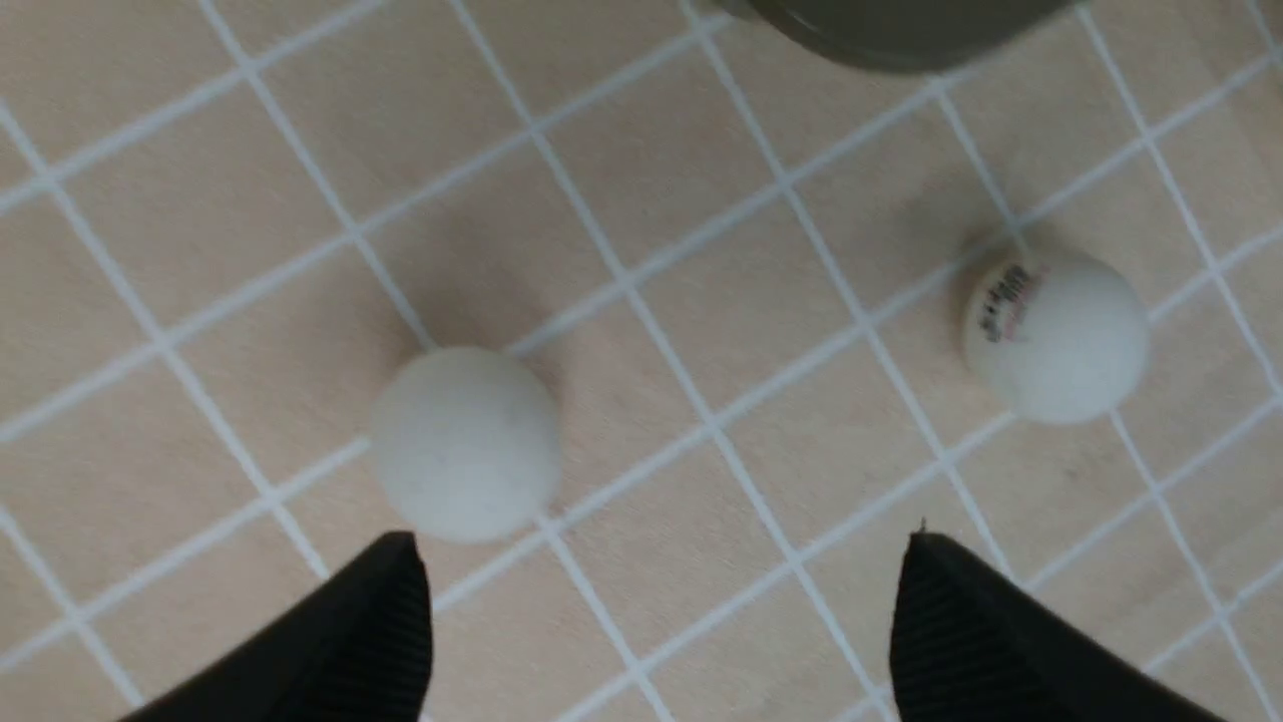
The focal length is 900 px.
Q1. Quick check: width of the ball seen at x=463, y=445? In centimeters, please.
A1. ~3.7 cm

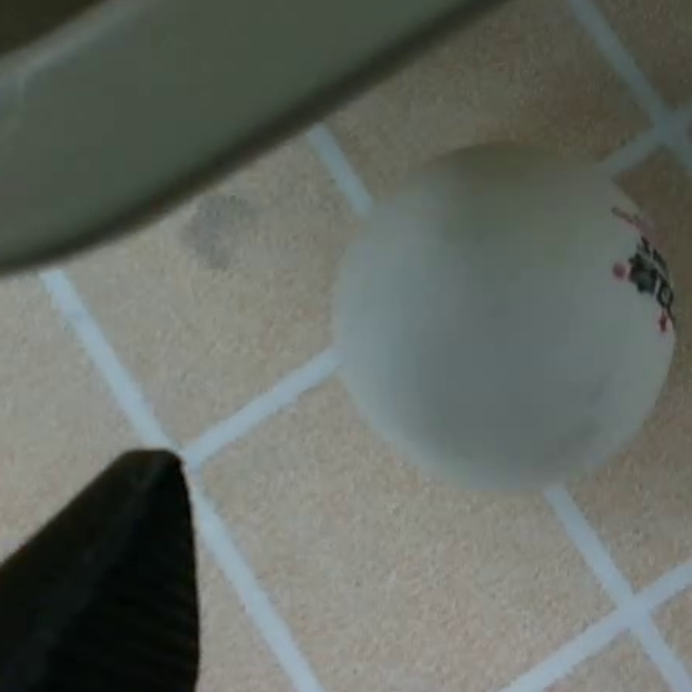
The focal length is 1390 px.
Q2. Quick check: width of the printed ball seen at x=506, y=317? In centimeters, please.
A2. ~3.8 cm

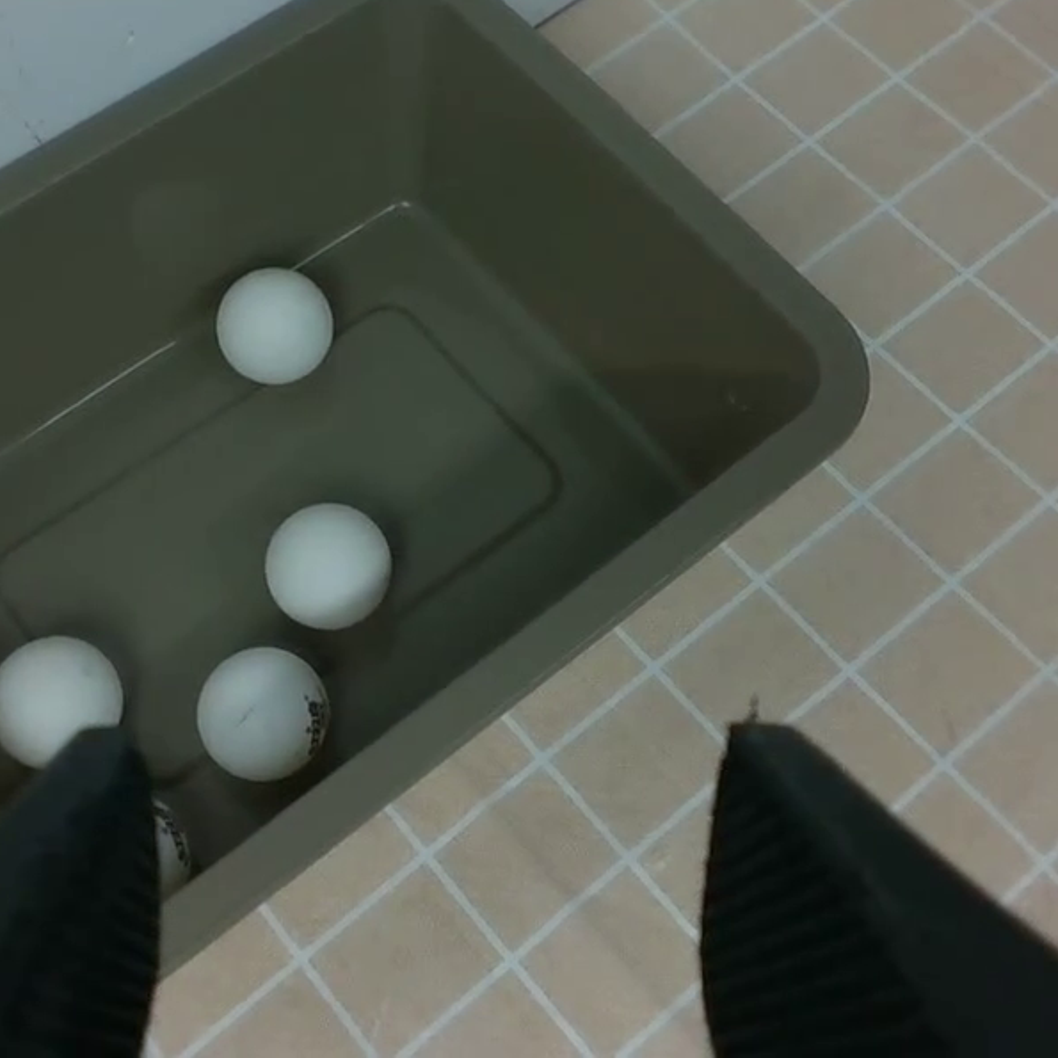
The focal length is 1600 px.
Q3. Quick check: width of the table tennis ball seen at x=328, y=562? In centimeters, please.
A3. ~3.9 cm

